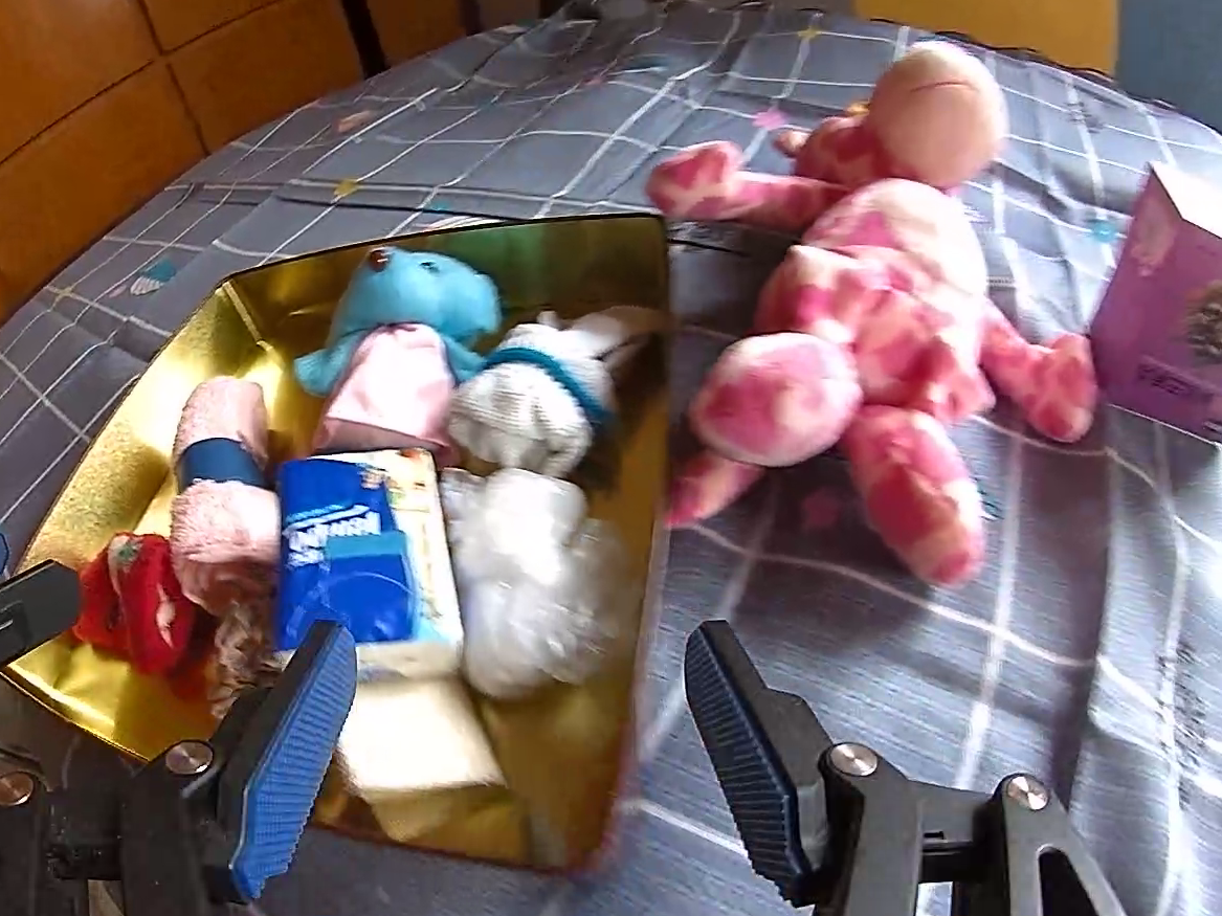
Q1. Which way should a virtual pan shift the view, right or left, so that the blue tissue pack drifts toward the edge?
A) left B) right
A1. B

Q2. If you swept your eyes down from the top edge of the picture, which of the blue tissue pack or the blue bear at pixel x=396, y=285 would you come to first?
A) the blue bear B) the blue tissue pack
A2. A

